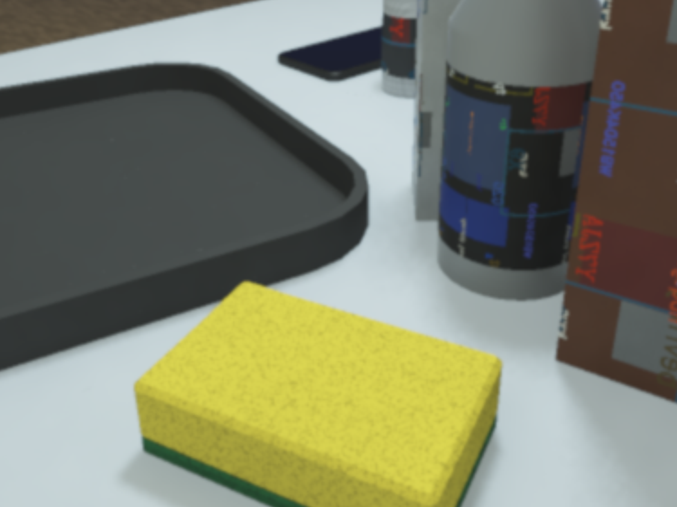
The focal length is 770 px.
closer to camera (the tray @ (13,230) vs the bottle @ (519,103)) - The bottle
farther one between the point at (668,361) and the point at (477,291) - The point at (477,291)
farther target (the point at (26,455), the point at (35,114)) - The point at (35,114)
distance camera to the point at (370,479) - 8.4 inches
